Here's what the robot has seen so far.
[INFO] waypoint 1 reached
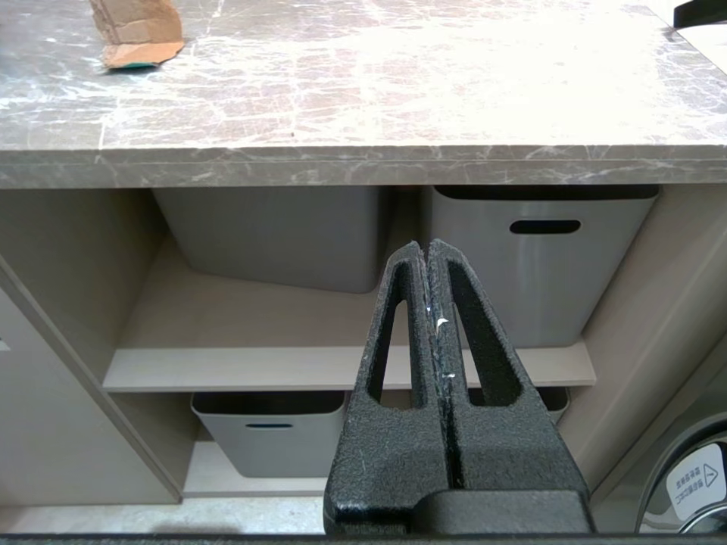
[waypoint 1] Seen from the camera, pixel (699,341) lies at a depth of 52.6 centimeters.
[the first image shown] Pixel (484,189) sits 52.7 centimeters from the camera.
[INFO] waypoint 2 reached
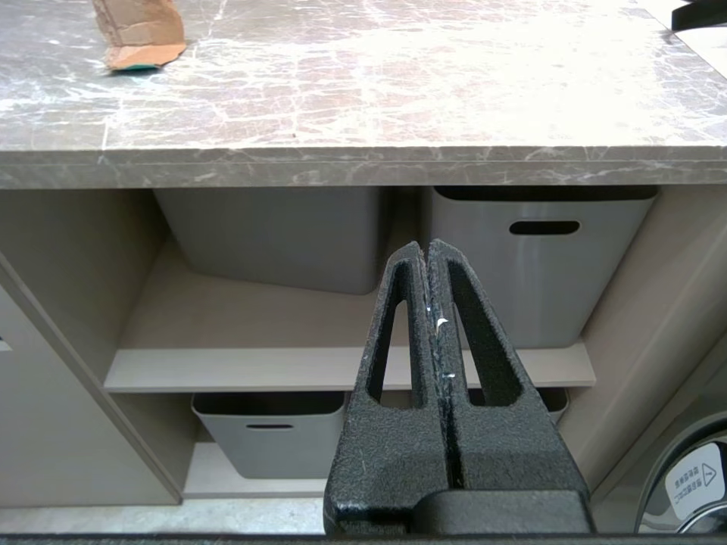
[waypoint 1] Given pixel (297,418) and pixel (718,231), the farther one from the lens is pixel (297,418).
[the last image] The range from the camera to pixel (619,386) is 65.1 centimeters.
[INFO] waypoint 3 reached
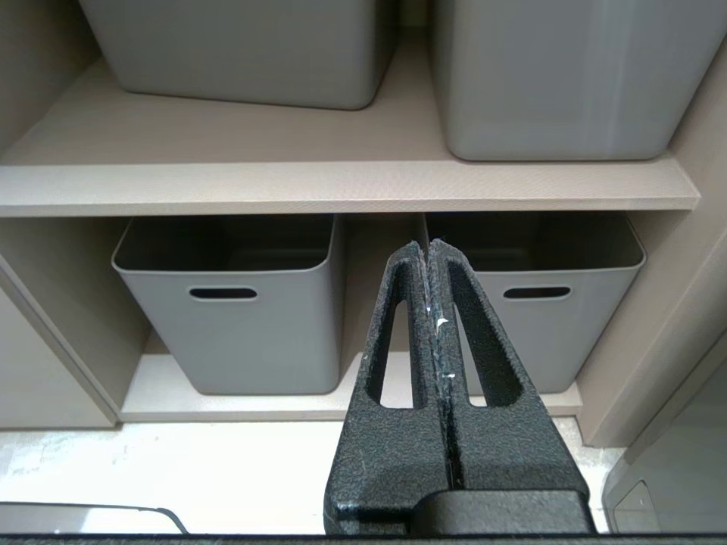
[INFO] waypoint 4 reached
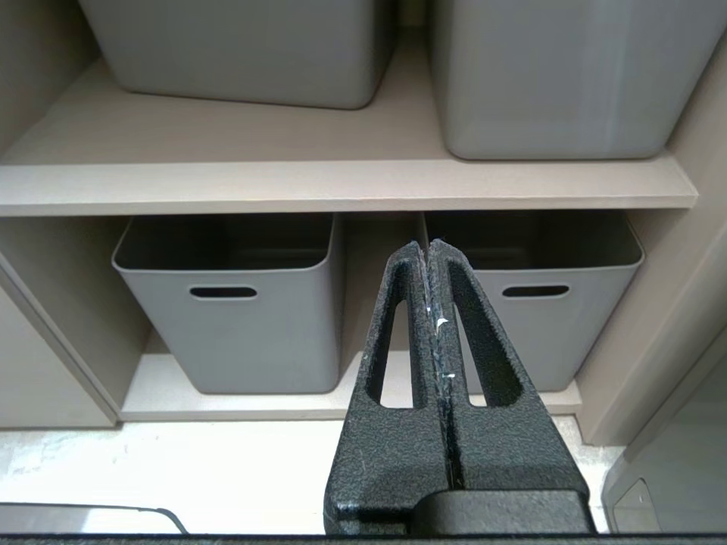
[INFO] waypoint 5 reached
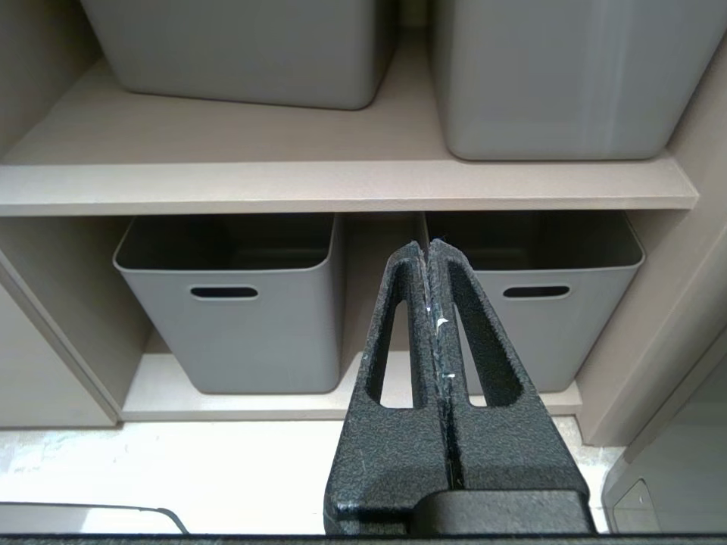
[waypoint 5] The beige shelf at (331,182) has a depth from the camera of 49.8 centimeters.
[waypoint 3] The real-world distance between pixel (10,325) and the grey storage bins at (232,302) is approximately 25.4 centimeters.
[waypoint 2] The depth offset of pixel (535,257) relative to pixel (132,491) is -37.1 centimeters.
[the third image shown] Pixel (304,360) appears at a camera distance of 70.5 centimeters.
